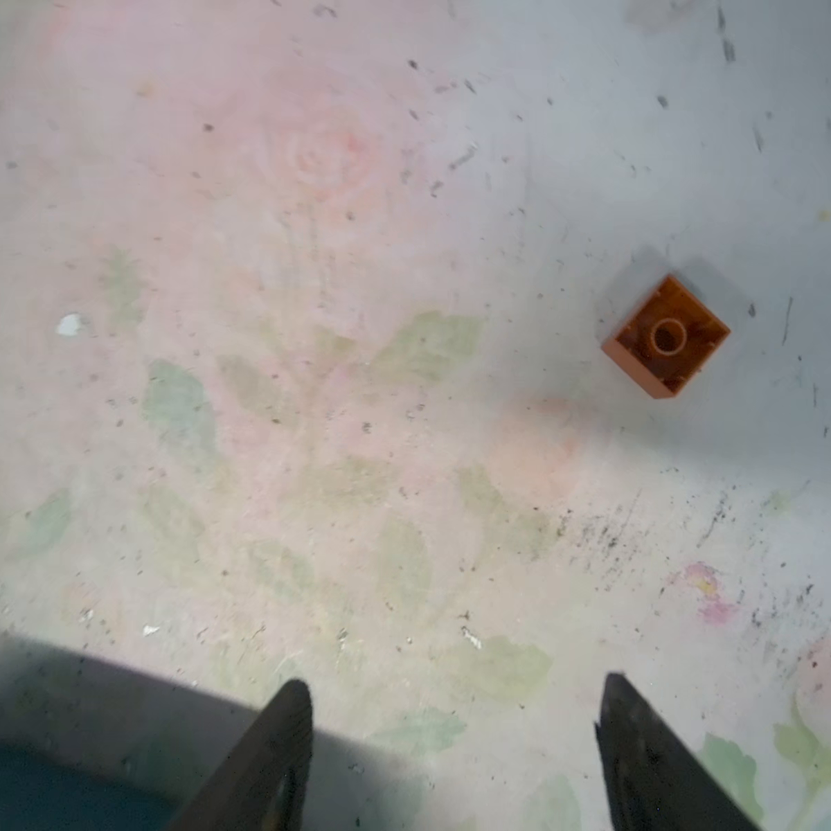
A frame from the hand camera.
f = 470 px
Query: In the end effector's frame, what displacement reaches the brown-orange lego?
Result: Should be 9.2 centimeters to the right, 3.5 centimeters up and 12.3 centimeters forward.
